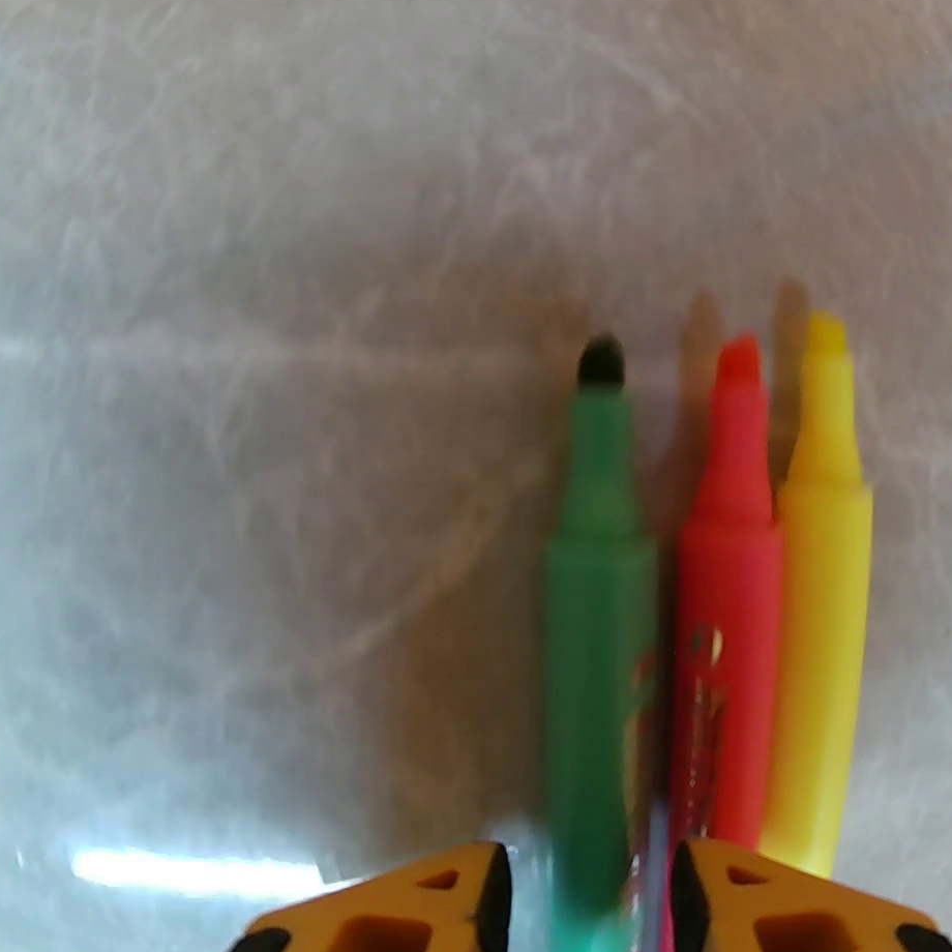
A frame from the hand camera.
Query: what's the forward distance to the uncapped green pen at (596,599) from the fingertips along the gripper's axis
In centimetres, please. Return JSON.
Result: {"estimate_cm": 1.4}
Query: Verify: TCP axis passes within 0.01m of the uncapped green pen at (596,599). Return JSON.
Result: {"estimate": false}
